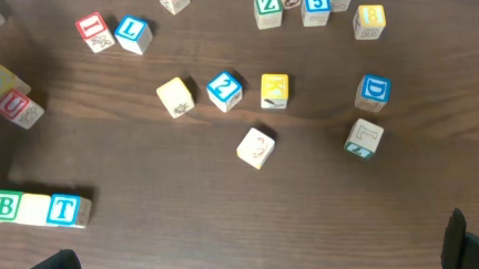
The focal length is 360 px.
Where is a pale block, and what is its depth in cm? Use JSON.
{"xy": [174, 94], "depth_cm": 40.4}
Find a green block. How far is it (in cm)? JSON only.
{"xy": [4, 208], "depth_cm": 36.4}
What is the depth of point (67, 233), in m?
0.387
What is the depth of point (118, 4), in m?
0.476
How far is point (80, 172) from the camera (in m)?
0.407
